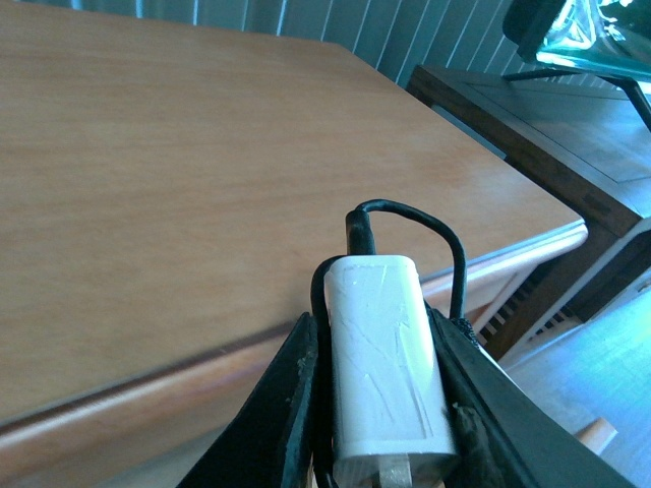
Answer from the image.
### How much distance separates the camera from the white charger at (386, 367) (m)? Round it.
That's 0.07 m.

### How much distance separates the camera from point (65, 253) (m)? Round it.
That's 0.17 m.

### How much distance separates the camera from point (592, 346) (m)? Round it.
That's 1.05 m.

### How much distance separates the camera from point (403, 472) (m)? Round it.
That's 0.07 m.

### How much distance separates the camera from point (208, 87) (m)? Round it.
That's 0.35 m.

